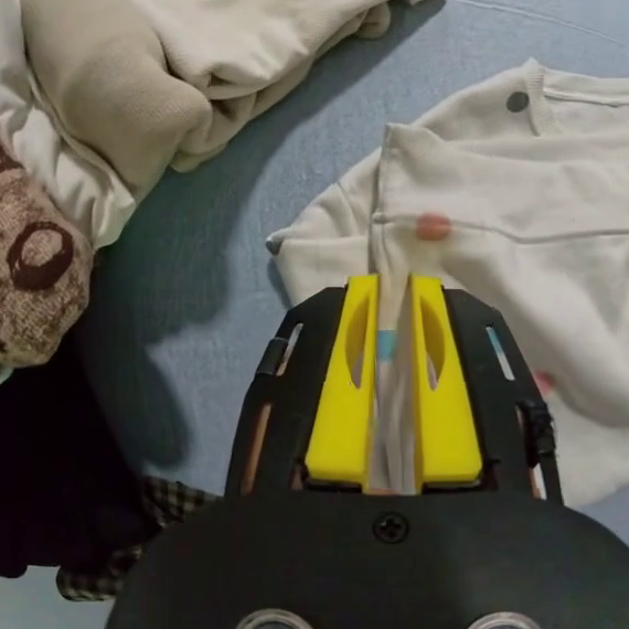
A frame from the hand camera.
measured depth of the spot at pixel x=518, y=243: 16.7 centimetres
the white spotted long sleeve near x=574, y=254 vs the spot at pixel x=466, y=72 closest: The white spotted long sleeve near x=574, y=254
depth margin the spot at pixel x=518, y=54 over the spot at pixel x=138, y=100: 5.7 centimetres
the spot at pixel x=145, y=366 depth from viewpoint: 26.2 centimetres
spatial distance the spot at pixel x=466, y=72 to the white spotted long sleeve near x=574, y=254: 17.3 centimetres
the spot at pixel x=551, y=93 distance to camera: 16.4 centimetres
